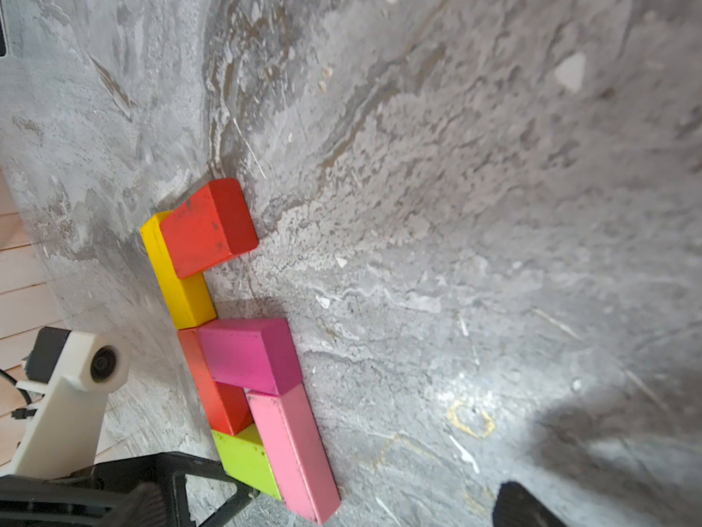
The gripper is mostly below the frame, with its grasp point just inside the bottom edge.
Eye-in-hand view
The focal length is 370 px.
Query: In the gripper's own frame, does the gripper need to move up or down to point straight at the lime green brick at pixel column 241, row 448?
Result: down
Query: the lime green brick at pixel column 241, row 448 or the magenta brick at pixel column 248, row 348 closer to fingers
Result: magenta brick
